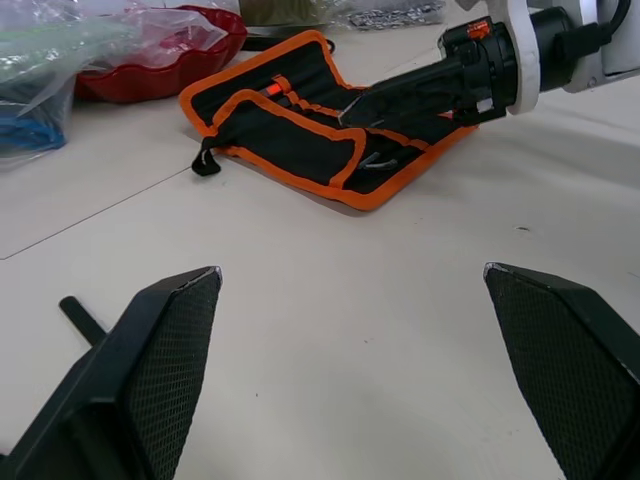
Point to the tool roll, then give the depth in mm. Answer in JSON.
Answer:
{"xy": [299, 129], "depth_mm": 330}

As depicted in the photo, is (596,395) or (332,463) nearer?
(596,395)

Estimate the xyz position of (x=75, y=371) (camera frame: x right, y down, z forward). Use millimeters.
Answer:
(-38, 20, 60)

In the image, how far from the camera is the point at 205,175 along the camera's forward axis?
307mm

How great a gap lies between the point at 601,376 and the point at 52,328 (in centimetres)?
23.6

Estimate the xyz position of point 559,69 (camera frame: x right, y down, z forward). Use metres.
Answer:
(0.143, -0.101, 0.233)

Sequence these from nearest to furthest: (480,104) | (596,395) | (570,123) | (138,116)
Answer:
1. (596,395)
2. (480,104)
3. (570,123)
4. (138,116)

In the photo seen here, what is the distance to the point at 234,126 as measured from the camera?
13.15 inches

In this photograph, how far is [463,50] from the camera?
23.0 centimetres

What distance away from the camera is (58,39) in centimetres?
35.6

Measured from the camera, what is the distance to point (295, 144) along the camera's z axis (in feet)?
1.042

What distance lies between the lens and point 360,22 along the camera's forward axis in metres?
0.562

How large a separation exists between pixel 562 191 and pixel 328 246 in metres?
0.163

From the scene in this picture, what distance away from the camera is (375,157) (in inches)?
11.64

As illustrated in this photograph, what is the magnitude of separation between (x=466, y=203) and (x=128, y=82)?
0.336 metres

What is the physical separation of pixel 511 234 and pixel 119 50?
38.3cm

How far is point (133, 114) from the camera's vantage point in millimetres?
407

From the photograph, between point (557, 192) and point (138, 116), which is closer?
point (557, 192)
